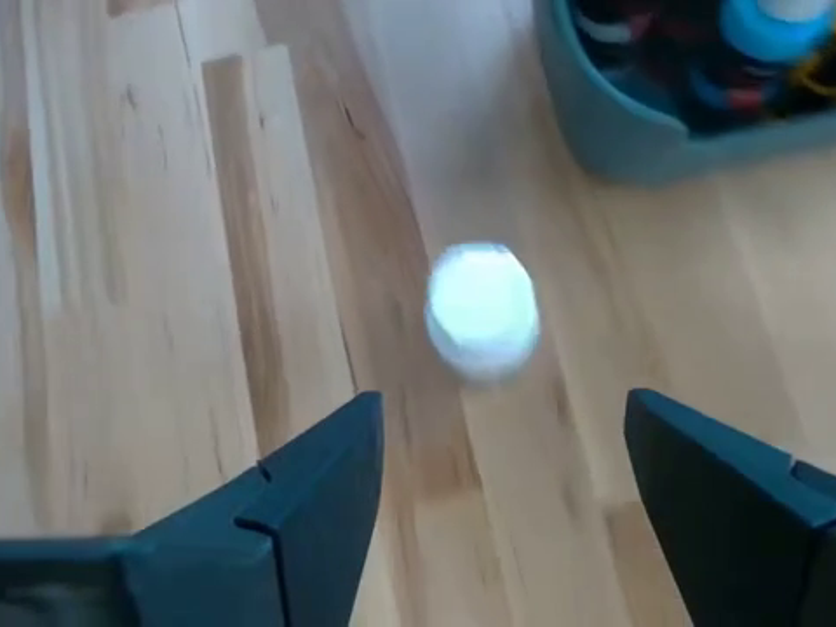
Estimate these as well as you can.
What lateral and vertical jog brings the TCP onto the line toward the grey-blue bin at pixel x=631, y=145?
a. 5.1 centimetres to the right; 4.0 centimetres down b. 5.1 centimetres to the left; 4.0 centimetres down c. 5.1 centimetres to the right; 4.0 centimetres up d. 5.1 centimetres to the left; 4.0 centimetres up
Answer: c
What does the arm have to do, in the gripper's frame, to bring its fingertips to the small paint bottle at pixel x=774, y=32?
a. 9.3 centimetres to the left; 7.8 centimetres down; 11.3 centimetres forward b. 9.3 centimetres to the right; 7.8 centimetres up; 11.3 centimetres forward c. 9.3 centimetres to the right; 7.8 centimetres down; 11.3 centimetres forward d. 9.3 centimetres to the left; 7.8 centimetres up; 11.3 centimetres forward
Answer: b
how far till the fingertips are even with the grey-blue bin at pixel x=631, y=145
a. 1.2 centimetres b. 2.6 centimetres c. 12.2 centimetres d. 5.6 centimetres
Answer: c
